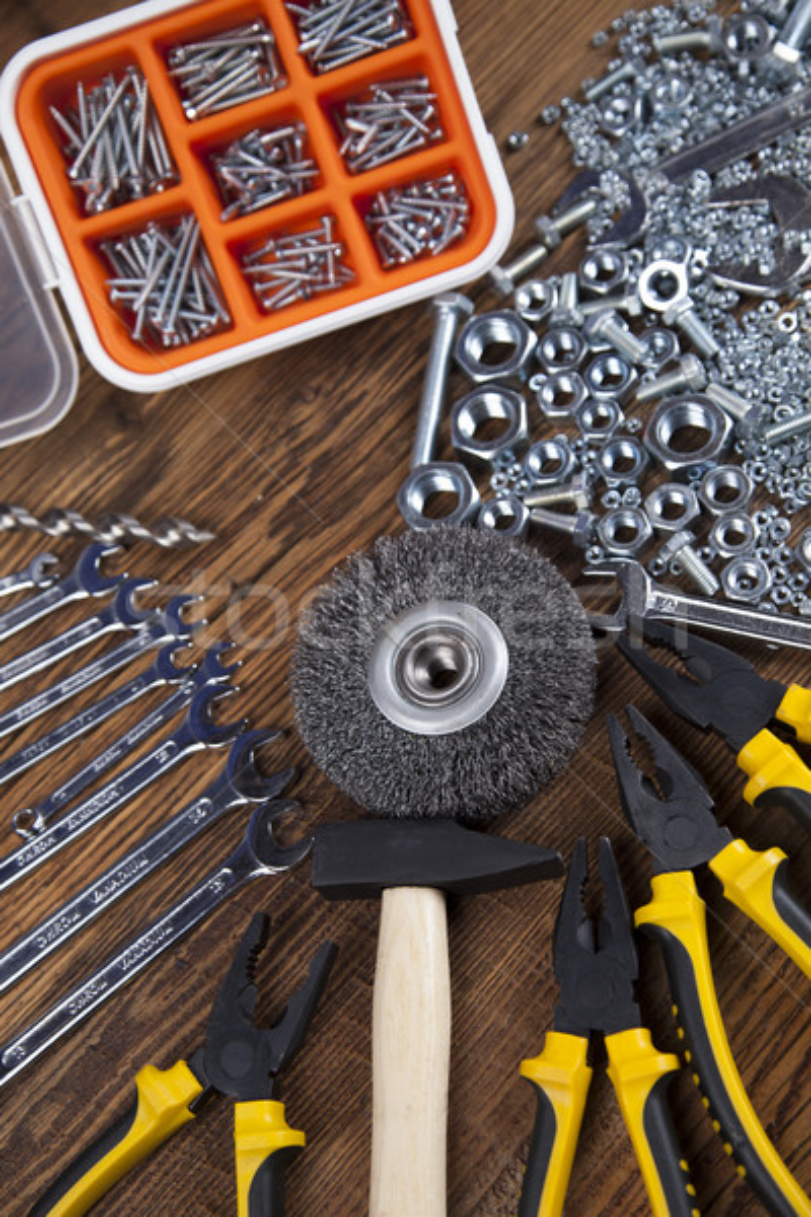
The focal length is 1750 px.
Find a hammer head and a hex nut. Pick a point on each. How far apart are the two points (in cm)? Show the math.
Hammer head: at (420, 858), depth ≈ 62.3 cm
Hex nut: at (684, 426), depth ≈ 69.3 cm
Difference across the image ≈ 19.2 cm
Depth difference = 69.3 - 62.3 = 7.0 cm
Distance = √(difference across the image² + depth difference²) = √(19.2² + 7.0²) = 20.4 cm
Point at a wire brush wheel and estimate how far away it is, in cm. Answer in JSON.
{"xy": [443, 674], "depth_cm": 66.5}
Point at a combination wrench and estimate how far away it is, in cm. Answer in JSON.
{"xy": [126, 741], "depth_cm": 69.6}
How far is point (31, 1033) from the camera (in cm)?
67.1
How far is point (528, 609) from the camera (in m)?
0.639
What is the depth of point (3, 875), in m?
0.689
